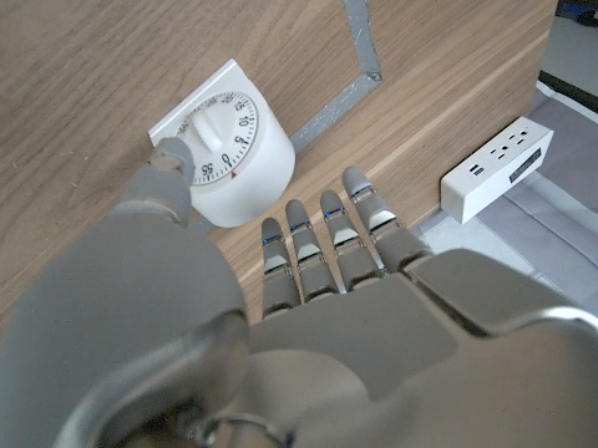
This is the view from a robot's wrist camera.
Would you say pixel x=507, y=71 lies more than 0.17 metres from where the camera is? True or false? true
